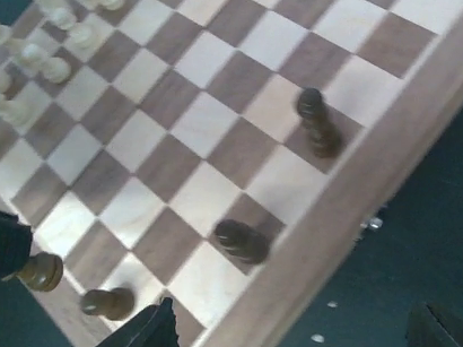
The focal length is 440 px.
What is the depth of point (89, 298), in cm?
19.8
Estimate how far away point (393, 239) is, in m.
0.22
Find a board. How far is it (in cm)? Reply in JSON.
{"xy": [172, 135], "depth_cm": 24.6}
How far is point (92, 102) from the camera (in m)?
0.27
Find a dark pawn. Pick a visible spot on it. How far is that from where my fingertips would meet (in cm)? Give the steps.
Where the fingertips would meet: at (291, 329), depth ≈ 9.6 cm
Dark pawn: at (242, 241), depth ≈ 18.0 cm
Ahead = object depth − fingertip depth = 18.0 − 9.6 = 8.4 cm
Right of the fingertips ≈ -1.8 cm
Down from the fingertips ≈ -0.7 cm
Straight-line distance = √(ahead² + right² + down²) = √(8.4² + (-1.8)² + (-0.7)²) = 8.6 cm
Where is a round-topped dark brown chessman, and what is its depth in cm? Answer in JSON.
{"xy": [114, 304], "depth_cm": 20.9}
